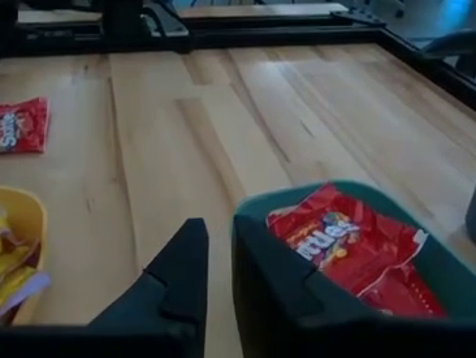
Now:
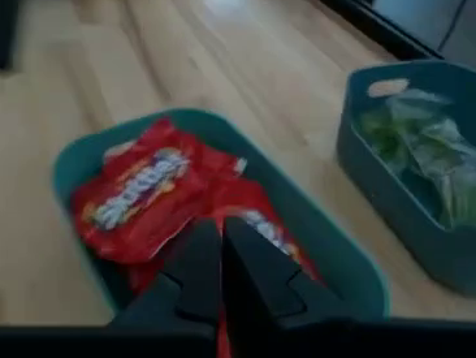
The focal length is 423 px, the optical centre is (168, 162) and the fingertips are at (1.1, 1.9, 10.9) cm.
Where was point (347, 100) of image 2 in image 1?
out of view
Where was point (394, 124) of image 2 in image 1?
out of view
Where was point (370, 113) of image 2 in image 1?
out of view
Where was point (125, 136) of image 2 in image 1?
[293, 199]
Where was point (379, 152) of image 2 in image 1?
out of view
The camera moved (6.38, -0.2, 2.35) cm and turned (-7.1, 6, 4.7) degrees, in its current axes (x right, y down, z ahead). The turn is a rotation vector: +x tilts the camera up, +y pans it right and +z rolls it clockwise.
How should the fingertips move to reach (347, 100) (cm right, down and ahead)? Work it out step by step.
Same point in image 1: out of view, so can't triangulate
Depth ~ 27.5 cm
Right of the camera = (x - centre x) * depth / focal length = (347 - 168) * 27.5 / 423 = 11.6 cm
Down from the camera = (y - centre y) * depth / focal length = (100 - 162) * 27.5 / 423 = -4.0 cm
Offset = (right, down, depth) - fingertips = (11.6, -4.0, 27.5) - (1.1, 1.9, 10.9) = (10.5, -5.9, 16.6) cm
Between the fingers? no
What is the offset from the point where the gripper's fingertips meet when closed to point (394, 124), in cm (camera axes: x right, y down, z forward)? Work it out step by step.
Same point in image 1: out of view, so can't triangulate
Depth ~ 28.0 cm
Right of the camera = (x - centre x) * depth / focal length = (394 - 168) * 28.0 / 423 = 15.0 cm
Down from the camera = (y - centre y) * depth / focal length = (124 - 162) * 28.0 / 423 = -2.5 cm
Offset = (right, down, depth) - fingertips = (15.0, -2.5, 28.0) - (1.1, 1.9, 10.9) = (13.9, -4.4, 17.1) cm
Between the fingers? no
